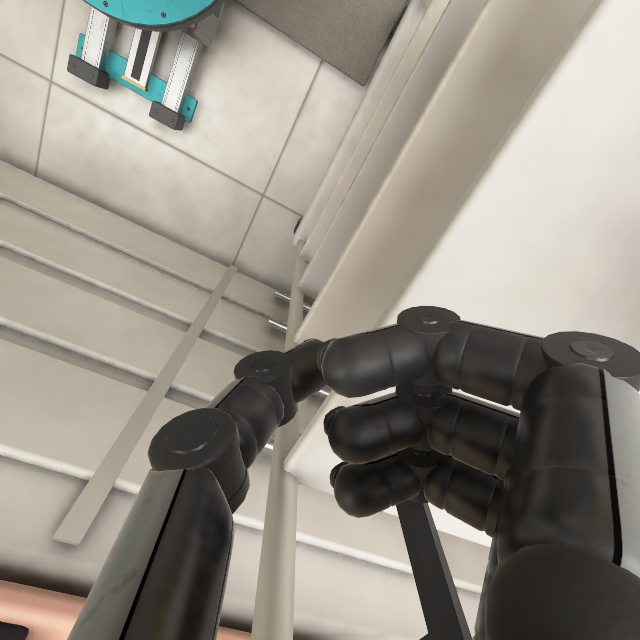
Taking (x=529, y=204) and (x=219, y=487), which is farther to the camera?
(x=529, y=204)

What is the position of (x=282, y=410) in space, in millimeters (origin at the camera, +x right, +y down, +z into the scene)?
(-12, 29, 109)

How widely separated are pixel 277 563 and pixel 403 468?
156 millimetres

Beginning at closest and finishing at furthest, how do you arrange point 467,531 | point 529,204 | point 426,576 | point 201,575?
point 201,575
point 426,576
point 529,204
point 467,531

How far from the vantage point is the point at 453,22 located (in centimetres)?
46.6

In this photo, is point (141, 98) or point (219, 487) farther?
point (141, 98)

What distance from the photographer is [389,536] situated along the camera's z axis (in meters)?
0.533

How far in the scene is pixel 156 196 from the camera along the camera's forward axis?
1.034 metres

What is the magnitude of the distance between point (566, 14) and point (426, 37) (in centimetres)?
40.7

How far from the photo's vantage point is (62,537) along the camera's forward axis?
339 mm

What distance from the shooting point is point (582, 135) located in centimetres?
17.1

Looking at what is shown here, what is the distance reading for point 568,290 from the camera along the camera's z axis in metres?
0.208

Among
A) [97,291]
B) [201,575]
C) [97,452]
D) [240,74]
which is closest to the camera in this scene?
[201,575]

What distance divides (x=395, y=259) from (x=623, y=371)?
351 mm

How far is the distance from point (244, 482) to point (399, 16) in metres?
1.058

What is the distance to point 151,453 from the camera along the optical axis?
0.083 m

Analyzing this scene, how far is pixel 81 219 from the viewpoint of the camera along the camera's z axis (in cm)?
88.0

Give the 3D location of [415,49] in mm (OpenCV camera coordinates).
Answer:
(176, -499, 640)

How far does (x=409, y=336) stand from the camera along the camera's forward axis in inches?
3.34

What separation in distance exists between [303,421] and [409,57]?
0.708 meters

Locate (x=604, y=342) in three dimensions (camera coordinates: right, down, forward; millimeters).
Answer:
(59, 5, 72)

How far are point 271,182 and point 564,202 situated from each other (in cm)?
95.0

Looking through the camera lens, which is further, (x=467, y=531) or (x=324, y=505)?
(x=324, y=505)
